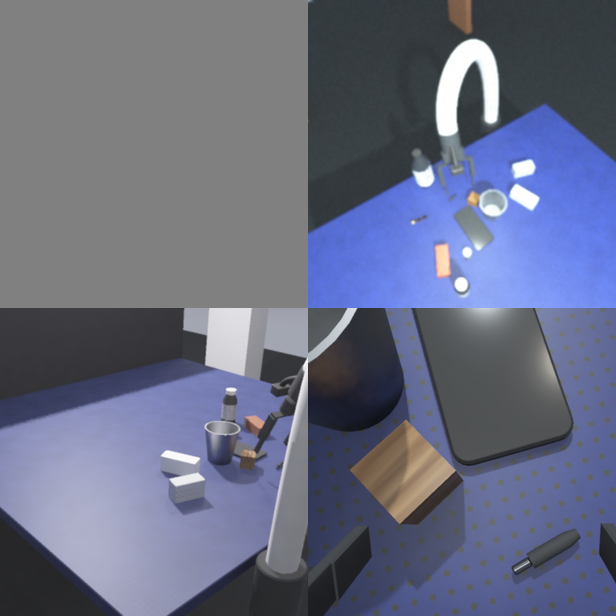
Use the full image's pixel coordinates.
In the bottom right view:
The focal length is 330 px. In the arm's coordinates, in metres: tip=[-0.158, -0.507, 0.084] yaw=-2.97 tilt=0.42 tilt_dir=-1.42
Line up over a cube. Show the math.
Cube: at (407, 475)
Spot straight below the gripper: (489, 536)
Gap right in the picture ≈ -0.038 m
Gap up in the picture ≈ 0.030 m
Picture right, in the arm's axes = (cos(yaw), sin(yaw)) = (cos(-2.97), sin(-2.97)) = (-0.985, -0.171)
Picture up, in the arm's axes = (-sin(yaw), cos(yaw)) = (0.171, -0.985)
Move = gap right * picture right + gap up * picture up = -0.038 * (-0.985, -0.171) + 0.030 * (0.171, -0.985) = (0.043, -0.023) m
Goal = tip + move = (-0.158, -0.507) + (0.043, -0.023) = (-0.115, -0.530) m
Distance to move = sqrt(0.043^2 + (-0.023)^2) = 0.049 m
Lined up to begin with (within 0.02 m)? 0.049 >= 0.02, so no
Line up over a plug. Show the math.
Plug: at (547, 550)
Spot straight below the gripper: (489, 536)
Gap right in the picture ≈ 0.031 m
Gap up in the picture ≈ -0.008 m
Picture right, in the arm's axes = (cos(yaw), sin(yaw)) = (cos(-2.97), sin(-2.97)) = (-0.985, -0.171)
Picture up, in the arm's axes = (-sin(yaw), cos(yaw)) = (0.171, -0.985)
Move = gap right * picture right + gap up * picture up = 0.031 * (-0.985, -0.171) + (-0.008) * (0.171, -0.985) = (-0.032, 0.003) m
Goal = tip + move = (-0.158, -0.507) + (-0.032, 0.003) = (-0.190, -0.504) m
Distance to move = sqrt((-0.032)^2 + 0.003^2) = 0.032 m
Lined up to begin with (within 0.02 m)? 0.032 >= 0.02, so no
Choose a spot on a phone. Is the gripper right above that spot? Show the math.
Phone: at (493, 381)
Spot straight below the gripper: (489, 536)
Gap right in the picture ≈ 0.003 m
Gap up in the picture ≈ 0.090 m
Picture right, in the arm's axes = (cos(yaw), sin(yaw)) = (cos(-2.97), sin(-2.97)) = (-0.985, -0.171)
Picture up, in the arm's axes = (-sin(yaw), cos(yaw)) = (0.171, -0.985)
Move = gap right * picture right + gap up * picture up = 0.003 * (-0.985, -0.171) + 0.090 * (0.171, -0.985) = (0.012, -0.089) m
Goal = tip + move = (-0.158, -0.507) + (0.012, -0.089) = (-0.146, -0.596) m
Distance to move = sqrt(0.012^2 + (-0.089)^2) = 0.090 m
Lined up (within 0.02 m)? 0.090 >= 0.02, so no
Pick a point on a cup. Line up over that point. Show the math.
Cup: at (347, 368)
Spot straight below the gripper: (489, 536)
Gap right in the picture ≈ -0.053 m
Gap up in the picture ≈ 0.066 m
Picture right, in the arm's axes = (cos(yaw), sin(yaw)) = (cos(-2.97), sin(-2.97)) = (-0.985, -0.171)
Picture up, in the arm's axes = (-sin(yaw), cos(yaw)) = (0.171, -0.985)
Move = gap right * picture right + gap up * picture up = -0.053 * (-0.985, -0.171) + 0.066 * (0.171, -0.985) = (0.063, -0.056) m
Goal = tip + move = (-0.158, -0.507) + (0.063, -0.056) = (-0.095, -0.563) m
Distance to move = sqrt(0.063^2 + (-0.056)^2) = 0.084 m
Lined up to begin with (within 0.02 m)? 0.084 >= 0.02, so no
